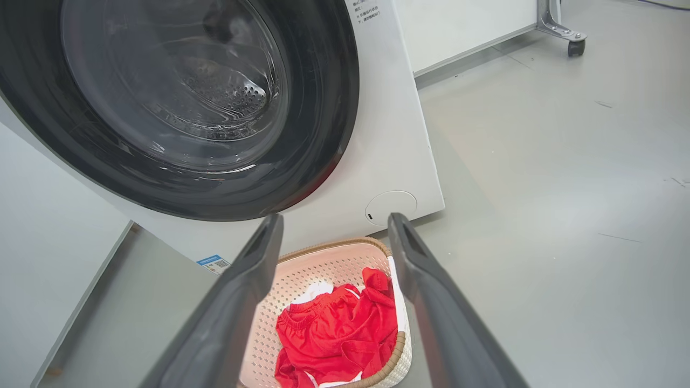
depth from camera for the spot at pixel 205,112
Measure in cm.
45.8 cm

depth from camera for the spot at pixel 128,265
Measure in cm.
109.1 cm

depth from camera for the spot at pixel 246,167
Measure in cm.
47.2 cm

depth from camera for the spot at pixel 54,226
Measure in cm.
88.9 cm

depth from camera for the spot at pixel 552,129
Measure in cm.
67.0 cm

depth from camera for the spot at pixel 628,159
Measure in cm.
53.1 cm

